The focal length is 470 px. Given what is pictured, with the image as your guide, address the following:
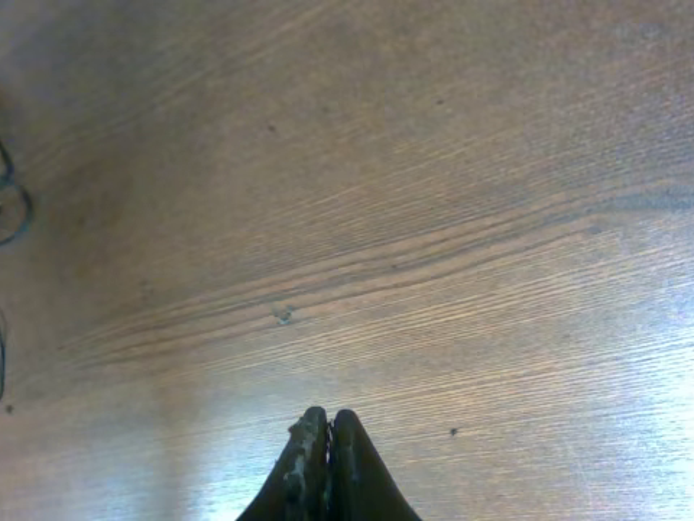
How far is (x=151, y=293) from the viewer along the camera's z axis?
0.36 m

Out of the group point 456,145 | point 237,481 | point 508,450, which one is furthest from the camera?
point 237,481

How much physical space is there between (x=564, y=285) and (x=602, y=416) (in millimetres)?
81

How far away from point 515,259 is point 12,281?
1.375ft

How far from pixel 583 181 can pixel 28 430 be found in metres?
0.51

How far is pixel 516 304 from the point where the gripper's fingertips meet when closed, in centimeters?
21.2

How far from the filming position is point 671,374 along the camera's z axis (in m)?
0.26

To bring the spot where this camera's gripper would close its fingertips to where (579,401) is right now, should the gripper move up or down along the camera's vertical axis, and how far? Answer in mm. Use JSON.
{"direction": "down", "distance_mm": 48}

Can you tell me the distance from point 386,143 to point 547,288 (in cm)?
12.7

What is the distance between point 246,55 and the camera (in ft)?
1.00

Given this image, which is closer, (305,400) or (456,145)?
(456,145)

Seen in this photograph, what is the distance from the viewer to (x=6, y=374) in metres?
0.43

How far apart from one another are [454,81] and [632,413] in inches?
8.46

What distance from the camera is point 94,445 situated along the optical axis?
41.2 cm

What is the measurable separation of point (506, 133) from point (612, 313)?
0.12 metres

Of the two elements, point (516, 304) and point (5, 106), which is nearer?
point (516, 304)

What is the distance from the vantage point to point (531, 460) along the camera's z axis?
294 mm

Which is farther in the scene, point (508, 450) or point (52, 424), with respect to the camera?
point (52, 424)

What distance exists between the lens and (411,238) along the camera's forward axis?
0.29 m

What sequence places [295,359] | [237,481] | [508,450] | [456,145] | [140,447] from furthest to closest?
1. [140,447]
2. [237,481]
3. [295,359]
4. [508,450]
5. [456,145]

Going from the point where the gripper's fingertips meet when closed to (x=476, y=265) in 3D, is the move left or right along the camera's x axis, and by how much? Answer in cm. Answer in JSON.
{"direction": "right", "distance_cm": 8.0}

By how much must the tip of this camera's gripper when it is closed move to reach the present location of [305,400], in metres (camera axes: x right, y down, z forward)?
(-0.027, 0.065, 0.241)

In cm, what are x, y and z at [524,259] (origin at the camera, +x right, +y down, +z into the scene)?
(10.2, 0.0, 27.4)

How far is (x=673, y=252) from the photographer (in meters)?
0.25

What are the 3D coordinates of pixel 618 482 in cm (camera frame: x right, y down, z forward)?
(16.1, 13.2, 28.0)

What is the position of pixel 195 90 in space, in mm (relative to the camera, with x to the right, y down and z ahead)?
(-104, -117, 319)

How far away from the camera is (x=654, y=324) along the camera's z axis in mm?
260
